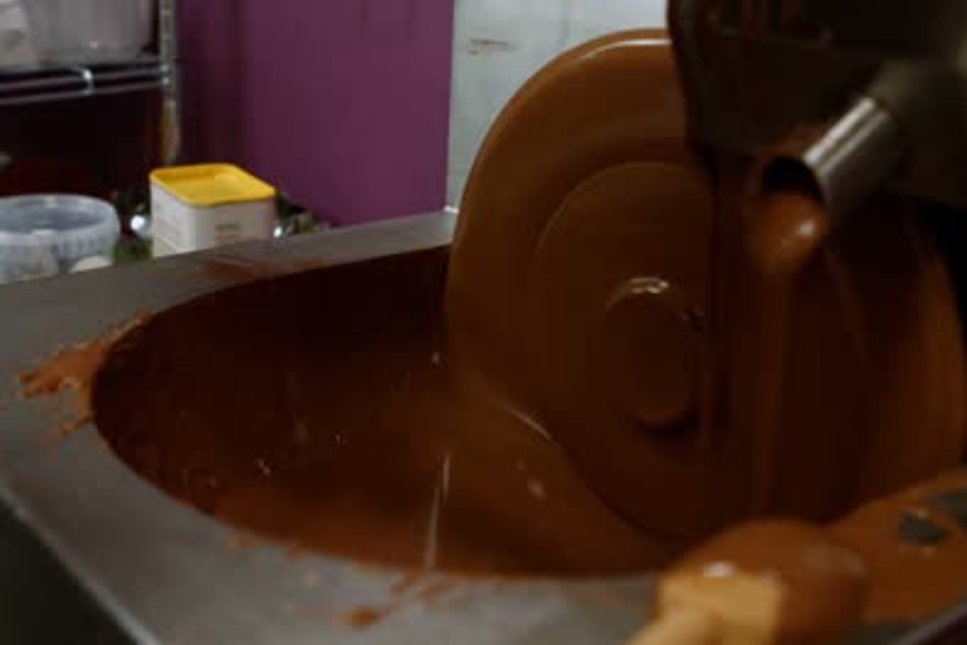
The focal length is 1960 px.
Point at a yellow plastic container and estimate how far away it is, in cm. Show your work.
Pixel: (208, 208)
Endpoints: (152, 208), (274, 204)
Size in the image = sqrt((274 - 152)^2 + (208 - 204)^2) = 122 px
True size ≈ 13.6 cm
Depth = focal length * true size / size in the image = 1960 * 13.6 / 122 = 218.5 cm
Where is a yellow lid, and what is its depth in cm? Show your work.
Pixel: (211, 184)
Endpoints: (150, 179), (274, 191)
Size in the image = sqrt((274 - 150)^2 + (191 - 179)^2) = 125 px
True size ≈ 14.3 cm
Depth = focal length * true size / size in the image = 1960 * 14.3 / 125 = 224.2 cm
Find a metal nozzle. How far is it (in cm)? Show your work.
Pixel: (841, 160)
Endpoints: (763, 189), (902, 130)
Size in the image = sqrt((902 - 763)^2 + (189 - 130)^2) = 151 px
True size ≈ 10.5 cm
Depth = focal length * true size / size in the image = 1960 * 10.5 / 151 = 136.3 cm
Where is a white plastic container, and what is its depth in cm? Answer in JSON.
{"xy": [37, 238], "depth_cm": 236.1}
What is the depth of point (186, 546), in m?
1.38
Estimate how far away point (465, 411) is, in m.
1.84
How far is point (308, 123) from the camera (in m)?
2.61
